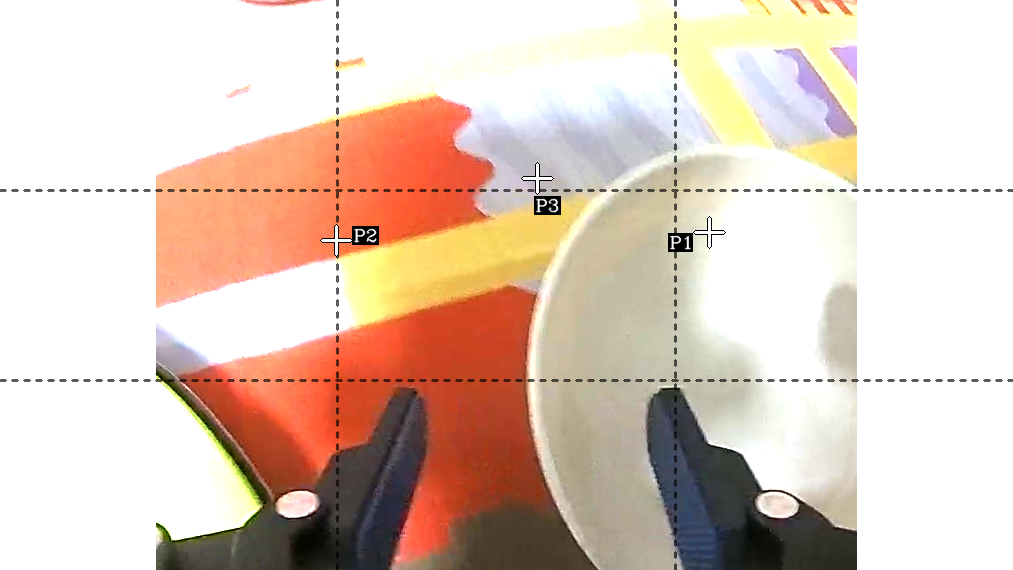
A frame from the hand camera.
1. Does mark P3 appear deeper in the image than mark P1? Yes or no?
yes
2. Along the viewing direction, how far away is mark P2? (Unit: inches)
6.9 in
